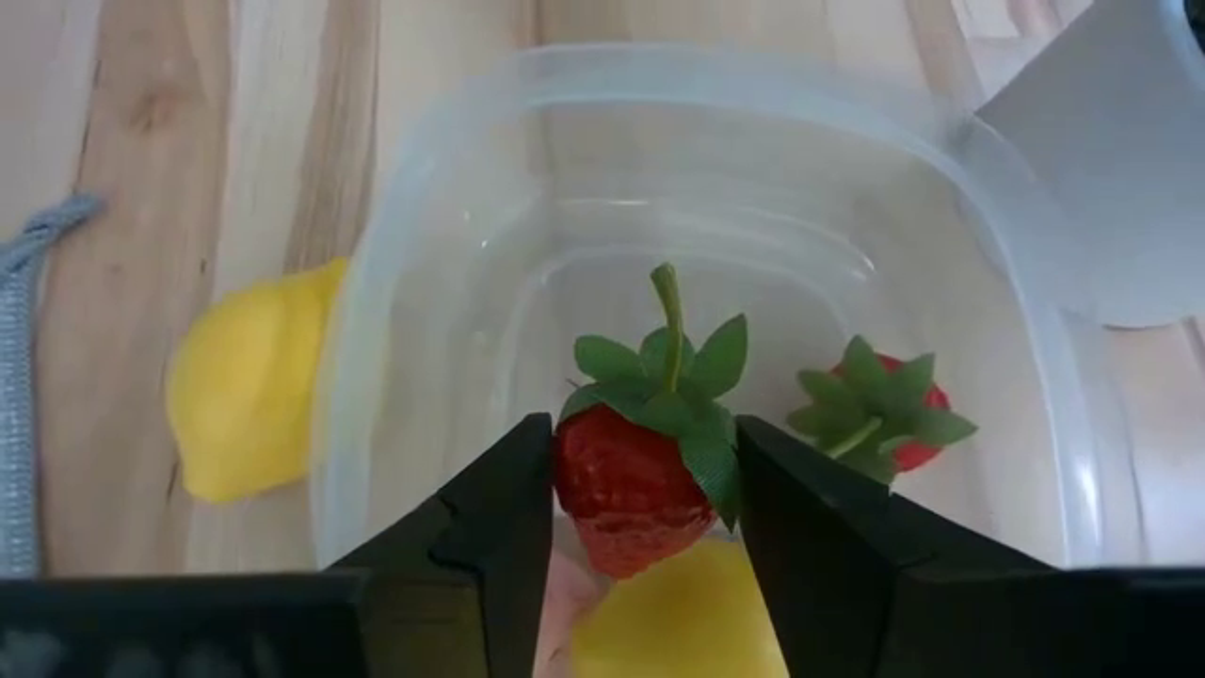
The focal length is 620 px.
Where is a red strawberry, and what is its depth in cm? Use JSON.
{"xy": [622, 484], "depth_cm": 9.5}
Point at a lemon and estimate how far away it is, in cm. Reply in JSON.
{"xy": [247, 394], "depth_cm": 12.8}
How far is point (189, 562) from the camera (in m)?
0.148
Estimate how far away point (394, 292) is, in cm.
13.3
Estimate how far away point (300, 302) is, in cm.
13.5
